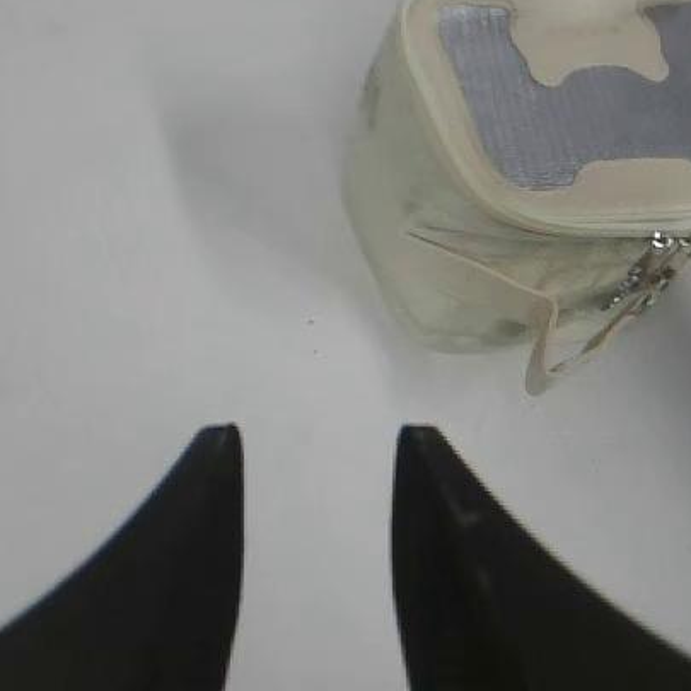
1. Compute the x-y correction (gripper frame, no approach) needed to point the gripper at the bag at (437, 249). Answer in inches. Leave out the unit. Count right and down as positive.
(+2.4, +2.7)
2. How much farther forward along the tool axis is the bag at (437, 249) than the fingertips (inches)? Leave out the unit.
11.0
